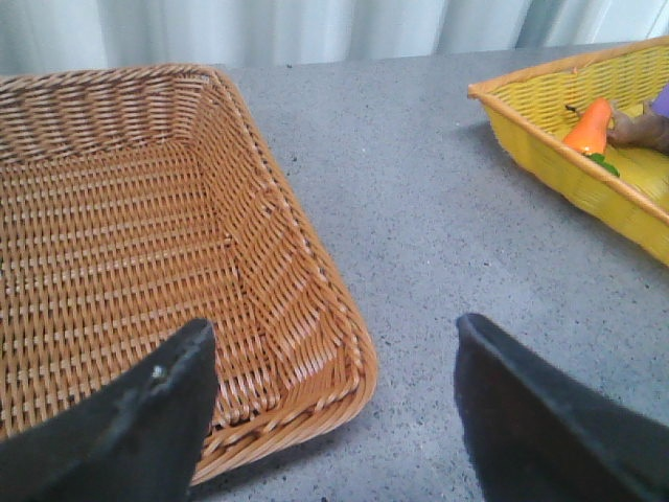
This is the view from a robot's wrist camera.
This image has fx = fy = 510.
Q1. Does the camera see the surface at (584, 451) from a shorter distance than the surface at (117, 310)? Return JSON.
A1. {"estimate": true}

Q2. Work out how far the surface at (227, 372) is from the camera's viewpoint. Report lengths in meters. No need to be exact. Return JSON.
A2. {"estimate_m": 0.29}

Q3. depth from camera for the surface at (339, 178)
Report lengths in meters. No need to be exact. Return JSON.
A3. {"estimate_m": 0.46}

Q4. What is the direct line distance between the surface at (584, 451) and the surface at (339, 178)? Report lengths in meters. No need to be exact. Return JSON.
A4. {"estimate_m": 0.40}

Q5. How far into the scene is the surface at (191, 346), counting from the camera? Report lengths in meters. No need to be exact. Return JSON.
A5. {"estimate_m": 0.10}

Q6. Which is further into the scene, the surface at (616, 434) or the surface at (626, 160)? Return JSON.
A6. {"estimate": "surface at (626, 160)"}

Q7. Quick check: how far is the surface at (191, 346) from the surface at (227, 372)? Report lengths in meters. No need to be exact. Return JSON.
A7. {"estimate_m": 0.20}

